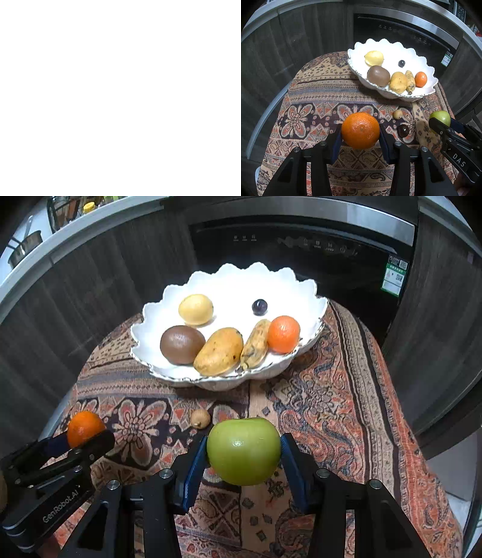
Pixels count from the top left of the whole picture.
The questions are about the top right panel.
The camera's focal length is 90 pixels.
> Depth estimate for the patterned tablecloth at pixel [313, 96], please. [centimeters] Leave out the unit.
23.2
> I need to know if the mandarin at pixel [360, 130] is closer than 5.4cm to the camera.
no
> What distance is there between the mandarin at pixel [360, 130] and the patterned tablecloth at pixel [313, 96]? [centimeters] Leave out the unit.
19.5
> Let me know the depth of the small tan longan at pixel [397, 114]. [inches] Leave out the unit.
7.6
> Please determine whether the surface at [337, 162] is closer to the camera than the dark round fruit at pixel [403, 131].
yes
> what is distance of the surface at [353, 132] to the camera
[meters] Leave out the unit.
0.091
